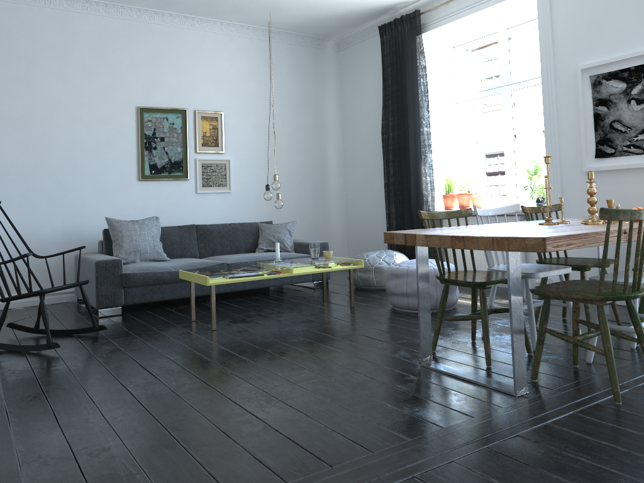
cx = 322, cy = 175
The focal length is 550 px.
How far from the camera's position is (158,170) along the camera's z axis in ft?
20.2

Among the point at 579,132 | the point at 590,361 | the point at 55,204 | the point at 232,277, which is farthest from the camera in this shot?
the point at 55,204

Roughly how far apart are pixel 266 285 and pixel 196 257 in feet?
2.90

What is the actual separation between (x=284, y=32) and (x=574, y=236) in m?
5.38

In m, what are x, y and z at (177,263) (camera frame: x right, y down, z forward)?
(-1.37, 0.83, 5.24)

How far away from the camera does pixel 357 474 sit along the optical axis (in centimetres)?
179

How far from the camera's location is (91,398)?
8.66 ft

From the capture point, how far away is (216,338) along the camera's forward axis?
149 inches

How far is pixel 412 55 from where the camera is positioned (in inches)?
244

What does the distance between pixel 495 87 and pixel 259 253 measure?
3.11 m

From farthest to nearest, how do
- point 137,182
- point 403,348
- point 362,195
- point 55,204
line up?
point 362,195 > point 137,182 > point 55,204 > point 403,348

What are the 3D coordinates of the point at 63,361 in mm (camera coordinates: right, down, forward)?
(-1552, 1117, 3330)

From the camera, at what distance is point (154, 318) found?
4537 millimetres

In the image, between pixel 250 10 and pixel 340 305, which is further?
pixel 250 10

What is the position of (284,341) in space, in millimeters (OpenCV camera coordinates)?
(-244, 1082, 3617)

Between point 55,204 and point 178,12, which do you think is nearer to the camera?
point 55,204

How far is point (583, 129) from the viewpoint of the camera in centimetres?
461

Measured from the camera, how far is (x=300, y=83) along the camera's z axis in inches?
285

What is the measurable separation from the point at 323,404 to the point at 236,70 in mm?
4989

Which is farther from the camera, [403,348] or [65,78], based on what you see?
[65,78]

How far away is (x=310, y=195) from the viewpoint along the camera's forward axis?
23.7ft

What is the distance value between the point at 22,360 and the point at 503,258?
10.2ft

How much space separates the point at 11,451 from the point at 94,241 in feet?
12.7
